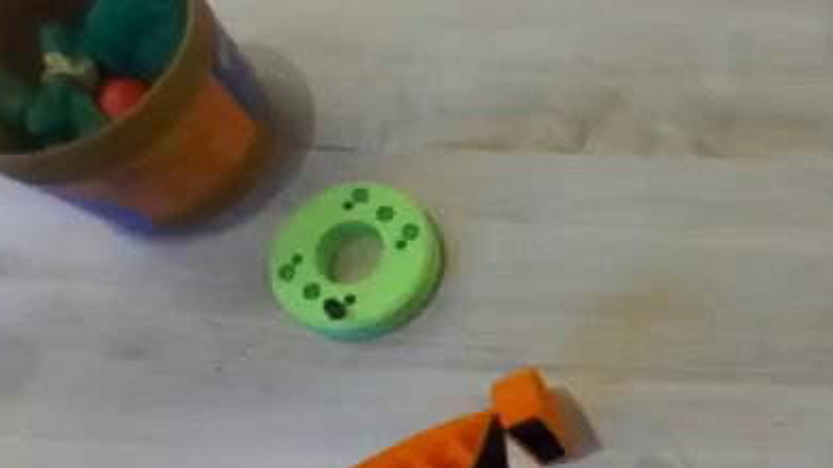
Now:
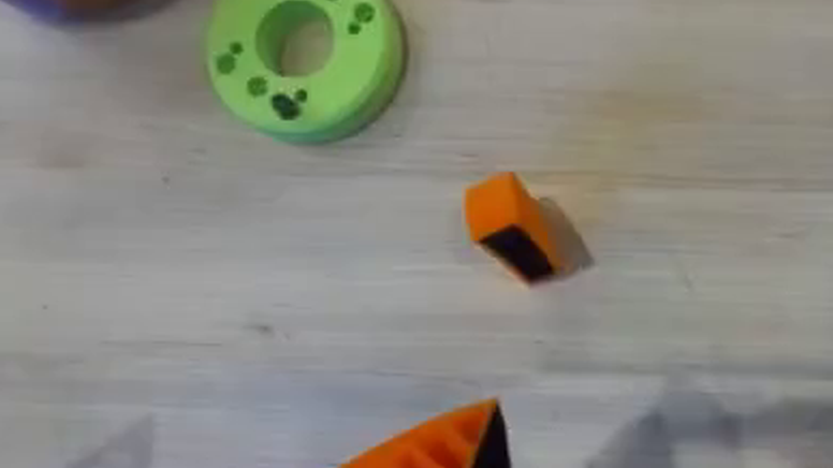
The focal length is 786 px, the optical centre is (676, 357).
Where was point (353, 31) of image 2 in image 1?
[399, 246]
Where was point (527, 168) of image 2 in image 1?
[544, 362]
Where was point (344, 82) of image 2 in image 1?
[388, 289]
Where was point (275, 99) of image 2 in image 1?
[327, 303]
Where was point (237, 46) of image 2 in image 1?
[298, 257]
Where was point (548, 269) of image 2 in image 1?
[561, 452]
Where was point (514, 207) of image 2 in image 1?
[534, 398]
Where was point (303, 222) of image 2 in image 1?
[340, 408]
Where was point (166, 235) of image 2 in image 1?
[213, 418]
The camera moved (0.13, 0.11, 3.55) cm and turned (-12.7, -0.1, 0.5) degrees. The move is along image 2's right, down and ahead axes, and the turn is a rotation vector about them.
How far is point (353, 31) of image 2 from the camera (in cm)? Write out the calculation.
Match in image 1: (399, 246)
Lens distortion: small
Without the rotation = (399, 246) rotated by (12.7, 0.1, -0.5) degrees = (383, 62)
Disparity in y = 62 - 31 = 31 px
Pixels from centre = 62 - 357 = -295 px
Depth = (focal length * move down - pixels from centre * move ahead) / disparity = (786 * 0.11 - (-295) * 3.55) / 31 = (86.46 - (-1047.25)) / 31 = 1133.71 / 31 = 36.6 cm
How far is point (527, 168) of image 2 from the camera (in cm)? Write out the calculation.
Match in image 1: (544, 362)
Lens distortion: small
Without the rotation = (544, 362) rotated by (12.7, 0.1, -0.5) degrees = (542, 186)
Disparity in y = 186 - 168 = 18 px
Pixels from centre = 186 - 357 = -171 px
Depth = (focal length * move down - pixels from centre * move ahead) / disparity = (786 * 0.11 - (-171) * 3.55) / 18 = (86.46 - (-607.05)) / 18 = 693.51 / 18 = 38.5 cm
